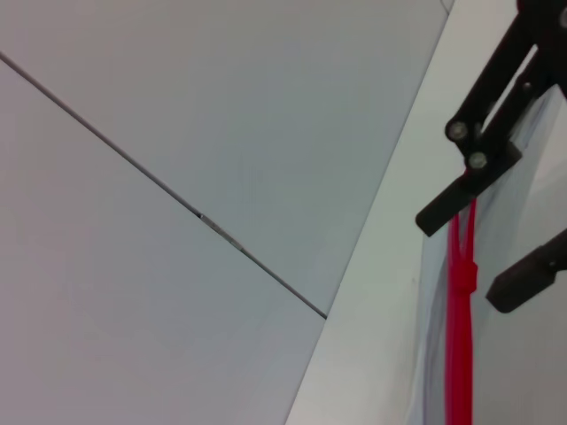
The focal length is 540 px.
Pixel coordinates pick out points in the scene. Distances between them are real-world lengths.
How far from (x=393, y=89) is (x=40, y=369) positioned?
43.5 cm

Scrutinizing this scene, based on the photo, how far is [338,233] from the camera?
51.7 centimetres

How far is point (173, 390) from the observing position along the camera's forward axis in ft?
1.257

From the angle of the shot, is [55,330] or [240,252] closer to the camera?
[55,330]

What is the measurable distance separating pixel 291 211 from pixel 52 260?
20.8cm

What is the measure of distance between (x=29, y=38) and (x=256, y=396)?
1.006 ft

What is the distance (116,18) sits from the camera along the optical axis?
1.148 feet

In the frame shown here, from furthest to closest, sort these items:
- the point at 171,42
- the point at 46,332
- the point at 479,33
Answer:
the point at 479,33 > the point at 171,42 > the point at 46,332

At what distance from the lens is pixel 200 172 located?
15.69 inches

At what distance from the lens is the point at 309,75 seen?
1.588ft

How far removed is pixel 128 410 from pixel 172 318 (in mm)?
65

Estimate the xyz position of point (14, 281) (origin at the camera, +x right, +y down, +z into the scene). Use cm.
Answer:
(-14.9, 3.8, 30.8)

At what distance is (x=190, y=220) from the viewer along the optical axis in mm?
392

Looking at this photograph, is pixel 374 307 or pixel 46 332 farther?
pixel 374 307

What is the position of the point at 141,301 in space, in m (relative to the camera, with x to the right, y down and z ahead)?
(-0.092, 0.058, 0.364)

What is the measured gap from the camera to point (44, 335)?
32.0 cm

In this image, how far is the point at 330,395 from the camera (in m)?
0.449
